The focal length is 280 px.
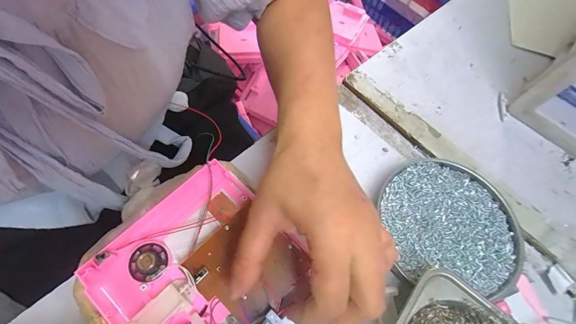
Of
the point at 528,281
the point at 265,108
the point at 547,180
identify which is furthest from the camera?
the point at 265,108

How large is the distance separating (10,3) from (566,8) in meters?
0.676

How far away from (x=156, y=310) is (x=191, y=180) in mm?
103

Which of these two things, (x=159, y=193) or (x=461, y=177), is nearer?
(x=159, y=193)

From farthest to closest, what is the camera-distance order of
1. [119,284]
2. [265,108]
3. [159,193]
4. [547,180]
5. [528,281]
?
[265,108], [547,180], [528,281], [159,193], [119,284]

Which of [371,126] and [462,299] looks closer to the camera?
[462,299]

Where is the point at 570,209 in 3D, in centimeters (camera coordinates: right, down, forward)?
(30.3, 5.1, 30.3)

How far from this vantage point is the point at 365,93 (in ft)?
1.154

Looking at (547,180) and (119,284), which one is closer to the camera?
(119,284)

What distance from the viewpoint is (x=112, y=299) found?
20.7cm

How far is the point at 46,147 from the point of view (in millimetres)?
196

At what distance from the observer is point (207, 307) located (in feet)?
0.711

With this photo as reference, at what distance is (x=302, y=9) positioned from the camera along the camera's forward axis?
0.886ft

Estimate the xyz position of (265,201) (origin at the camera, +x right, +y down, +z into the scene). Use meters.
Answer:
(-0.015, 0.026, 0.187)

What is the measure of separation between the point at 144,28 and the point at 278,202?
0.154m

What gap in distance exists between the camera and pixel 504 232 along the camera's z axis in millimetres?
271

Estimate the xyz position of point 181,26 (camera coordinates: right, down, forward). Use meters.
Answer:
(-0.091, -0.116, 0.242)

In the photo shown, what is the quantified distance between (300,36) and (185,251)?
0.213m

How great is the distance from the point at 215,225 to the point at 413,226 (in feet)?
0.620

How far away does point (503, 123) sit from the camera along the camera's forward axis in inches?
13.76

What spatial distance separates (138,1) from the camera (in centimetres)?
18.9

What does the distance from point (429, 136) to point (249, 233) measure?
0.254 m

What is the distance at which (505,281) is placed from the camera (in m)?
0.252
